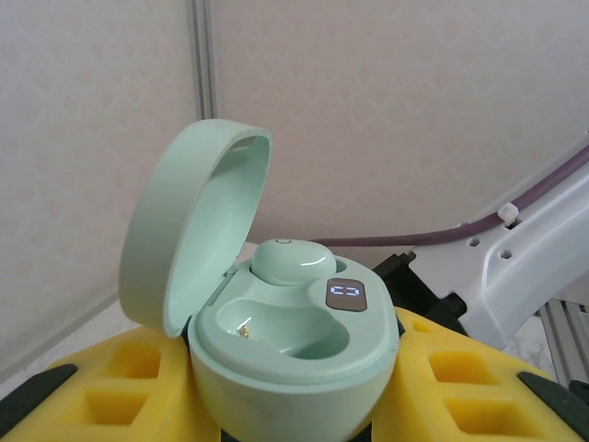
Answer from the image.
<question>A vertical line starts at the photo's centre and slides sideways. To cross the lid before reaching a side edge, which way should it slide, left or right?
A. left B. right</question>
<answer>A</answer>
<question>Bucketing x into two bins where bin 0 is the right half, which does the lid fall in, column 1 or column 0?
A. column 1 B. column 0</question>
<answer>A</answer>
